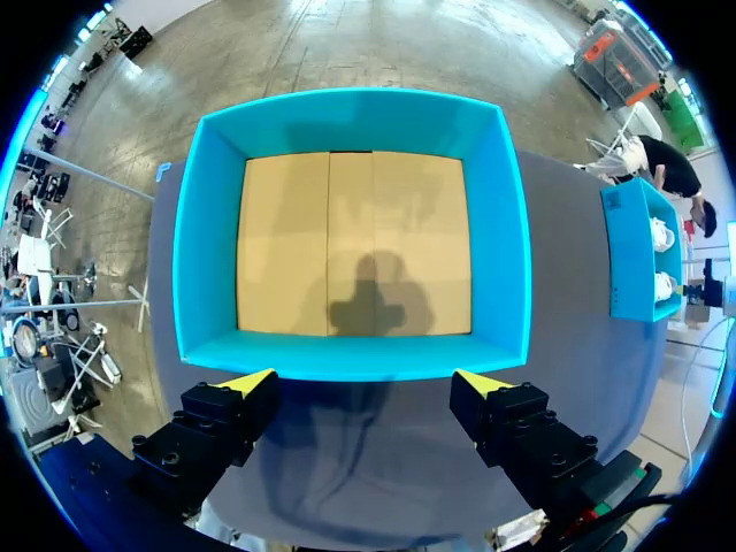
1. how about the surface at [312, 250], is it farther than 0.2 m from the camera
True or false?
True.
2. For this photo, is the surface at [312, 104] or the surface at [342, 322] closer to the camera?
Looking at the surface at [312, 104] and the surface at [342, 322], what sits nearer the lens is the surface at [312, 104].
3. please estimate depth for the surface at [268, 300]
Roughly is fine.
The camera sees the surface at [268, 300] at a depth of 0.34 m.
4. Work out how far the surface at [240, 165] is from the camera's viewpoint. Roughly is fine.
The range from the camera to the surface at [240, 165] is 0.32 m.
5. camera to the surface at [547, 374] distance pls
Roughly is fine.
The surface at [547, 374] is at a depth of 0.35 m.
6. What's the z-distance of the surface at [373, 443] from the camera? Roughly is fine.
In this image, the depth of the surface at [373, 443] is roughly 0.34 m.
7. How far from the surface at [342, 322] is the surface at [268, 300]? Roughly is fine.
Going straight from the surface at [268, 300] to the surface at [342, 322] covers 0.11 m.
